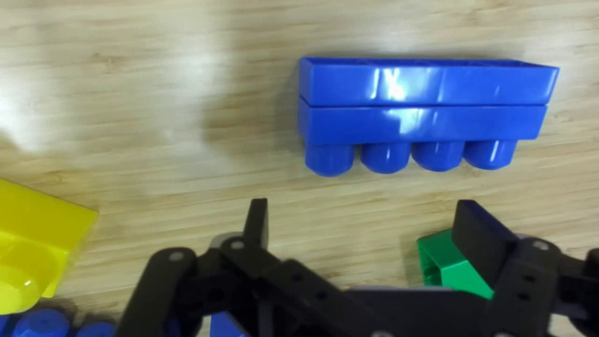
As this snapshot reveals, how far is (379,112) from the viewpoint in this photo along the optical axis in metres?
0.164

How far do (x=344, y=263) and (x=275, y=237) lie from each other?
0.186 feet

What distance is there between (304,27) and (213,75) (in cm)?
5.2

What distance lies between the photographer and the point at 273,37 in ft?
0.565

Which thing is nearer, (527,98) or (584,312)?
(584,312)

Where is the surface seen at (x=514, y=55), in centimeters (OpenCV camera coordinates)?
(12.4, -6.6, 19.8)

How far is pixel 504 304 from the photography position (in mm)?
79

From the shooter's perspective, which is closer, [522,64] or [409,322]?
[409,322]

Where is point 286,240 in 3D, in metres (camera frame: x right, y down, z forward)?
(-0.009, 0.046, 0.225)

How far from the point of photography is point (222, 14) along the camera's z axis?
0.539ft

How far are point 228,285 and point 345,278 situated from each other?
15.3 cm

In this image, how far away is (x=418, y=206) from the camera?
0.231 meters

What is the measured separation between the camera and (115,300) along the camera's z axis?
0.722 ft

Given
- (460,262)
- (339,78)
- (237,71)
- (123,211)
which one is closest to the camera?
(339,78)

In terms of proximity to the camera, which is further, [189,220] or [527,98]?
[189,220]

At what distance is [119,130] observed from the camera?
0.178m

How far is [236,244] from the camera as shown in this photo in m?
0.113

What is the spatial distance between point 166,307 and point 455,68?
154mm

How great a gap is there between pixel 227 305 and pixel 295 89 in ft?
0.380

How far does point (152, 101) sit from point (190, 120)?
20 mm

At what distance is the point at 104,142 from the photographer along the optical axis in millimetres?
180

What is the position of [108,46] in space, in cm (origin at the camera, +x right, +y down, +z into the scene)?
(-9.0, -5.8, 16.2)

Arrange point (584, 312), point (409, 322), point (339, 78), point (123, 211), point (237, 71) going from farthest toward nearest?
point (123, 211) → point (237, 71) → point (339, 78) → point (584, 312) → point (409, 322)
